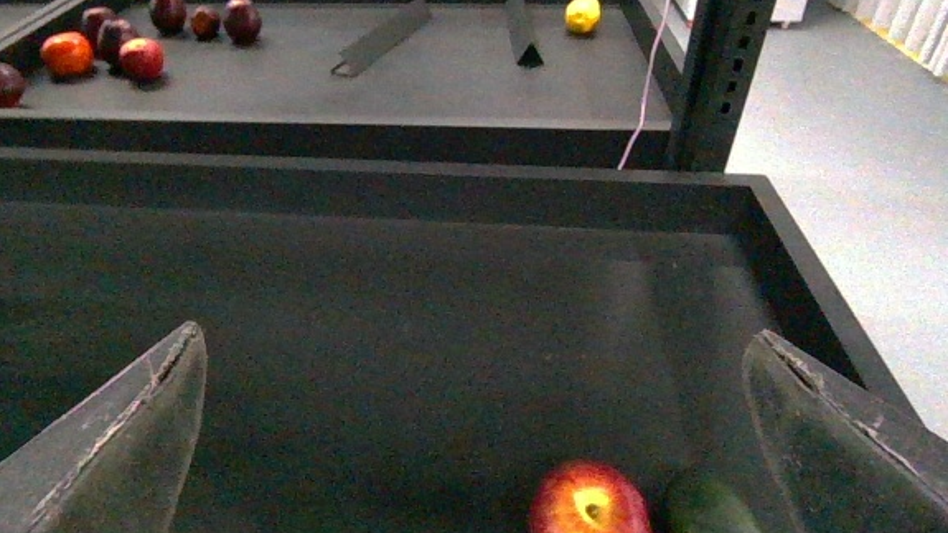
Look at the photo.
Query: If the end effector should aim straight at the apple at column 589, row 523, what in-plane move is needed?
[1] left: 10 centimetres, down: 32 centimetres
[2] right: 10 centimetres, down: 32 centimetres
[3] left: 10 centimetres, up: 32 centimetres
[4] right: 10 centimetres, up: 32 centimetres
Result: [2]
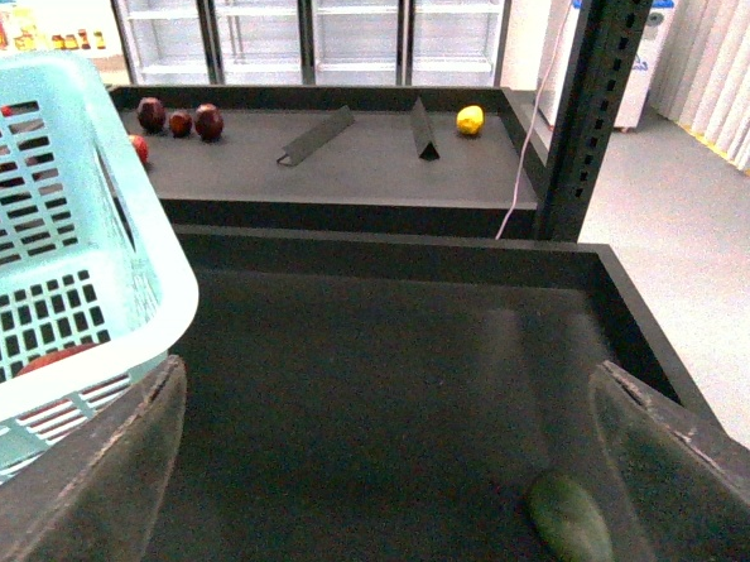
Query: If the end effector should aim straight at the green oblong fruit at column 566, row 517, what in-plane move is needed?
[1] right: 18 centimetres, down: 33 centimetres
[2] right: 18 centimetres, up: 33 centimetres
[3] left: 18 centimetres, up: 33 centimetres
[4] left: 18 centimetres, down: 33 centimetres
Result: [1]
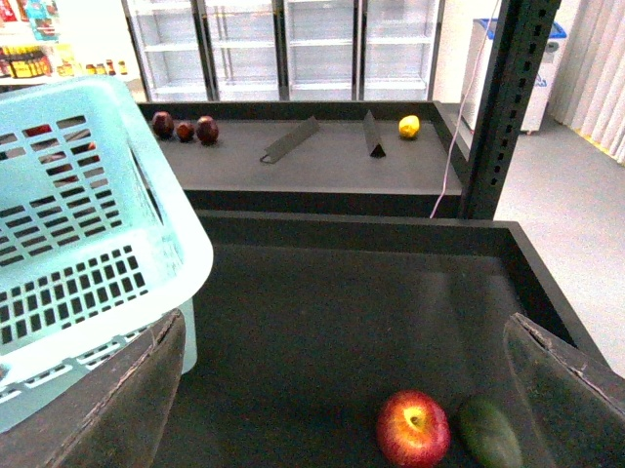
Query: If the end effector should aim straight at the apple, what in-plane move is needed?
[1] right: 10 centimetres, down: 32 centimetres
[2] right: 10 centimetres, up: 32 centimetres
[3] left: 10 centimetres, up: 32 centimetres
[4] left: 10 centimetres, down: 32 centimetres
Result: [1]
